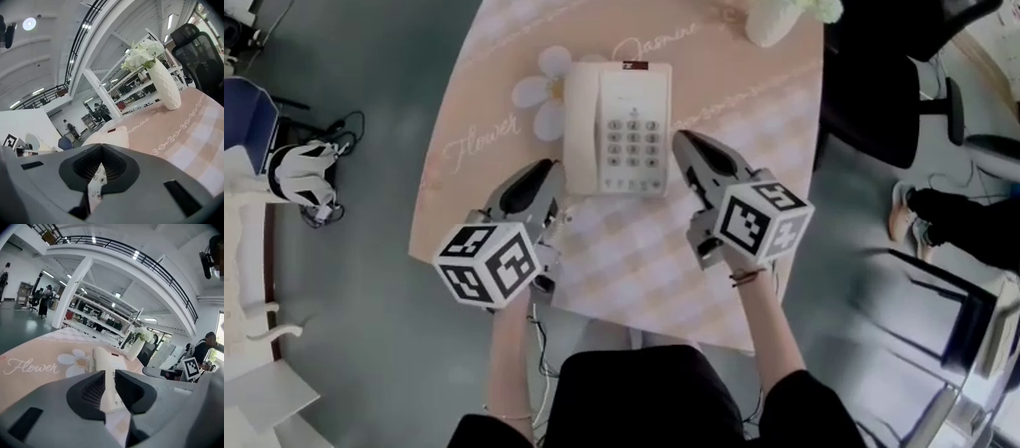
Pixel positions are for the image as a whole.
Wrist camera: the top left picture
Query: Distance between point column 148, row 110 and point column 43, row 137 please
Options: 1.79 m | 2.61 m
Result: 2.61 m
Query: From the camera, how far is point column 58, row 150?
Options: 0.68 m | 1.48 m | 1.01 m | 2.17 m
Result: 1.48 m
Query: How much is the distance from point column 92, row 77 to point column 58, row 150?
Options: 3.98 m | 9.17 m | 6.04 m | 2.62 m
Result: 2.62 m
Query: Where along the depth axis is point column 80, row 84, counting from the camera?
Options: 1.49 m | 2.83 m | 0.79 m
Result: 2.83 m
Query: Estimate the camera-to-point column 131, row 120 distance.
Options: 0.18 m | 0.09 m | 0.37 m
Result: 0.37 m
